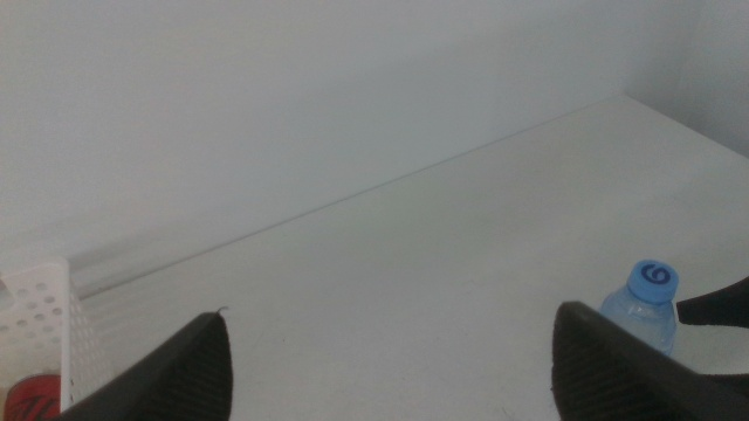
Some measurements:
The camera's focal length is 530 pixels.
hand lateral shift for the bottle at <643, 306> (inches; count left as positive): -8.6
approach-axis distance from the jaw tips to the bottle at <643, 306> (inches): 10.9
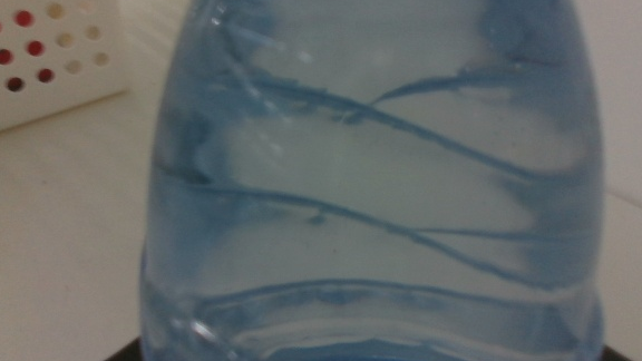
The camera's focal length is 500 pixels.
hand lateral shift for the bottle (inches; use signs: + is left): -0.6
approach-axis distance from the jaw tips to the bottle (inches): 4.6
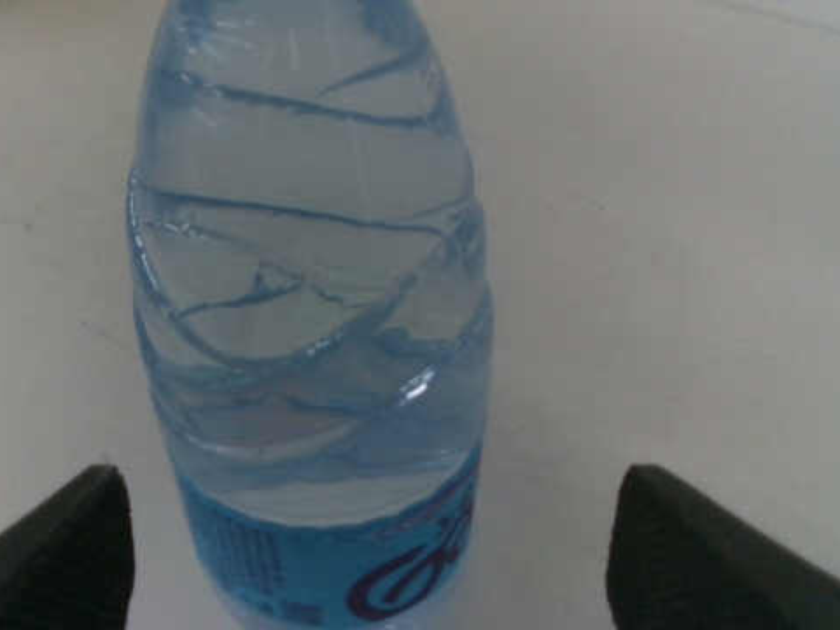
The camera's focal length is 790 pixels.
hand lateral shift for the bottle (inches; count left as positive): 0.4
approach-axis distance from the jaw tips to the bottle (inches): 5.6
